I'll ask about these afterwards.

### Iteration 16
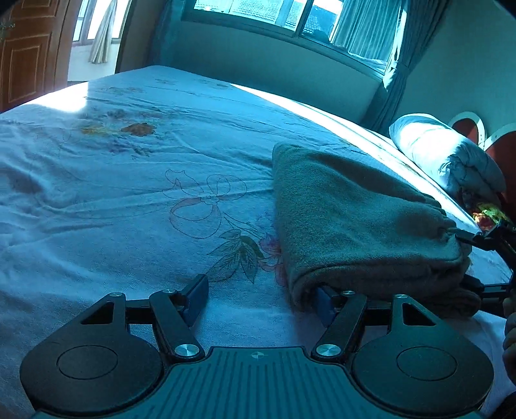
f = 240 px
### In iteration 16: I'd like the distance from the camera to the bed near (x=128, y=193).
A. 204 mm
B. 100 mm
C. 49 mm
A.


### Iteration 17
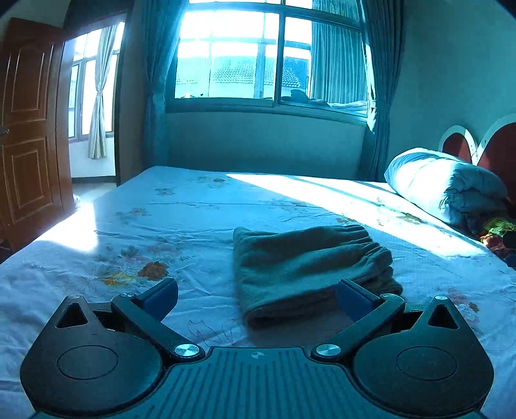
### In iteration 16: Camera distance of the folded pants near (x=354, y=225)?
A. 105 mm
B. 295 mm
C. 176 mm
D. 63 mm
C.

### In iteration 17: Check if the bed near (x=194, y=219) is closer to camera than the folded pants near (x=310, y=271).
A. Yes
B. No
B.

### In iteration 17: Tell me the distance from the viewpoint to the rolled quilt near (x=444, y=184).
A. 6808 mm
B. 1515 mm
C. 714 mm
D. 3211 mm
C.

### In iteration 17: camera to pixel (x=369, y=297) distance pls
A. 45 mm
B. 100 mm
B.

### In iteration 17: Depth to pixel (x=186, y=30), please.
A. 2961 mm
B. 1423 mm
B.

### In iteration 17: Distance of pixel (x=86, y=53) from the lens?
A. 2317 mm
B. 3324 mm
A.

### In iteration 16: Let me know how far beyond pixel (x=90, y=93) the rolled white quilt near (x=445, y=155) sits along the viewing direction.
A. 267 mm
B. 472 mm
A.

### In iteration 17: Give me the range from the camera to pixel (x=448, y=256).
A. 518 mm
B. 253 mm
A.

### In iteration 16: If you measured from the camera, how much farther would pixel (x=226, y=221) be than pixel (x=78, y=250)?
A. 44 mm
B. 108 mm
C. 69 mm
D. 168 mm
C.

